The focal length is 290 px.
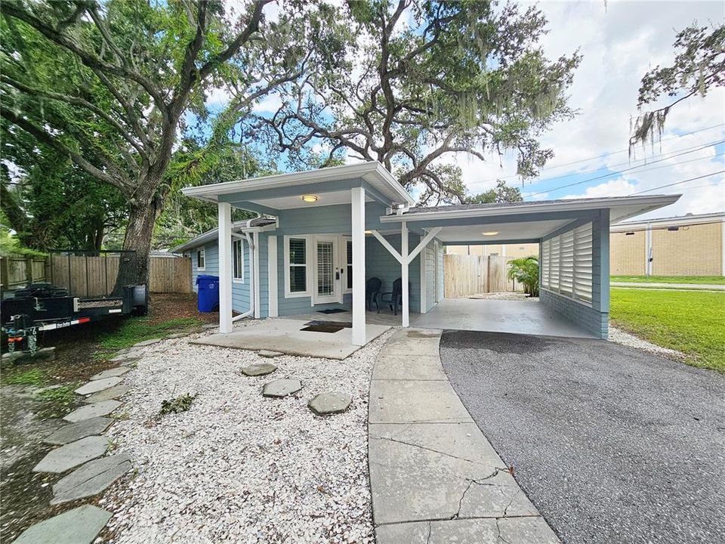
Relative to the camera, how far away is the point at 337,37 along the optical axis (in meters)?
8.06

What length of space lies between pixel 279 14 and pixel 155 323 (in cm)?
749

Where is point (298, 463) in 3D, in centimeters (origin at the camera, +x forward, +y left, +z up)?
(189, 41, -123)

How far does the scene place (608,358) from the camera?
3.95m

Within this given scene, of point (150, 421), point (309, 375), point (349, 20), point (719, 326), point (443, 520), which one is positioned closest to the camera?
point (443, 520)

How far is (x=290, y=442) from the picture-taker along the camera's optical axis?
83.6 inches

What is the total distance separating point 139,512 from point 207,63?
21.1 feet

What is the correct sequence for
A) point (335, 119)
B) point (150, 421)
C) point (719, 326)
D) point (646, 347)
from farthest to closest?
point (335, 119), point (719, 326), point (646, 347), point (150, 421)

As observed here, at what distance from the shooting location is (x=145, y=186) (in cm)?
673

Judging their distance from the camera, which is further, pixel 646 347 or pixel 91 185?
pixel 91 185

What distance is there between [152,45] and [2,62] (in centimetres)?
251

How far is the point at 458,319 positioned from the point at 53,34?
879cm

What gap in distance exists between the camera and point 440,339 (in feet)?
16.4

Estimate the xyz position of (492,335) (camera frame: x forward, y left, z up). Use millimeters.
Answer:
(5336, -2376, -1150)

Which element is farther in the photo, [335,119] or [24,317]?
[335,119]

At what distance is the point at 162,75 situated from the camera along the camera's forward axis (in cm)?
699

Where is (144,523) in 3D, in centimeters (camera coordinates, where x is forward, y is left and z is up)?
(145, 108, -125)

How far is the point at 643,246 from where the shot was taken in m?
16.9

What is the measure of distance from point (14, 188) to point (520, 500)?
12.8 meters

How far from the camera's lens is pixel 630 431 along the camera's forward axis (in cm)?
222

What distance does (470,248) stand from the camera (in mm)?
19766

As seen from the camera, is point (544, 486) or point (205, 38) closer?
point (544, 486)

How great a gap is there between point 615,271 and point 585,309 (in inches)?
675
